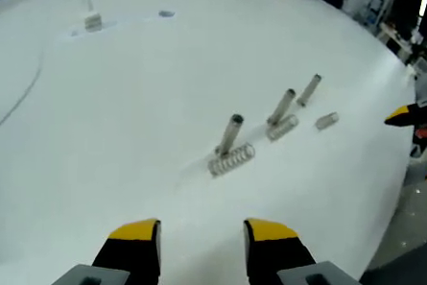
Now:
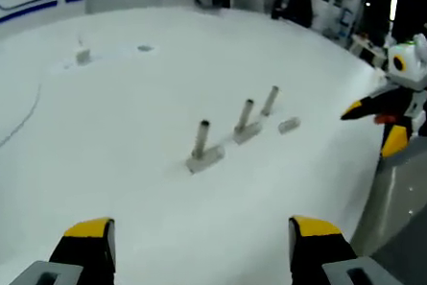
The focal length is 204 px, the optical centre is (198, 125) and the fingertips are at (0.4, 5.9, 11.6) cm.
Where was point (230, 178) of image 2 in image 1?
[259, 186]
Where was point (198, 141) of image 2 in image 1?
[225, 139]
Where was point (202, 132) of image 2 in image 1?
[233, 130]
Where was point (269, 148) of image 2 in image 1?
[303, 147]
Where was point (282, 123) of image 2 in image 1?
[321, 118]
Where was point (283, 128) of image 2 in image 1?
[321, 124]
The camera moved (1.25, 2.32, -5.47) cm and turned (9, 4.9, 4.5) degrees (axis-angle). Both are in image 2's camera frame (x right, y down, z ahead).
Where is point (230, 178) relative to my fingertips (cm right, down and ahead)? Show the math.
In image 1: (259, 186)
Lens distortion: small
Corrected for the turn = (259, 186) rotated by (-9, -4.9, -4.5) degrees = (249, 216)
Disparity in y = 216 - 178 = 38 px
Pixels from centre = 216 - 125 = 91 px
Depth = (focal length · move down - pixels from centre · move ahead) / disparity = (204 · 2.32 - 91 · (-5.47)) / 38 = (473.28 - (-497.77)) / 38 = 971.05 / 38 = 25.6 cm
Right of the camera ≈ 4.2 cm
Down from the camera ≈ 6.9 cm
Offset = (right, down, depth) - fingertips = (4.2, 6.9, 25.6) - (0.4, 5.9, 11.6) = (3.8, 1.0, 14.0) cm
Between the fingers? no
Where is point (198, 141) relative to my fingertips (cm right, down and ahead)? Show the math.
In image 1: (225, 139)
Lens distortion: small
Corrected for the turn = (225, 139) rotated by (-9, -4.9, -4.5) degrees = (210, 170)
Disparity in y = 170 - 141 = 29 px
Pixels from centre = 170 - 125 = 45 px
Depth = (focal length · move down - pixels from centre · move ahead) / disparity = (204 · 2.32 - 45 · (-5.47)) / 29 = (473.28 - (-246.15)) / 29 = 719.43 / 29 = 24.8 cm
Right of the camera = (x - centre x) · depth / focal length = (198 - 198) · 24.8 / 204 = 0.0 cm
Down from the camera = (y - centre y) · depth / focal length = (141 - 125) · 24.8 / 204 = 1.9 cm
Offset = (right, down, depth) - fingertips = (0.0, 1.9, 24.8) - (0.4, 5.9, 11.6) = (-0.4, -4.0, 13.2) cm
Between the fingers? no
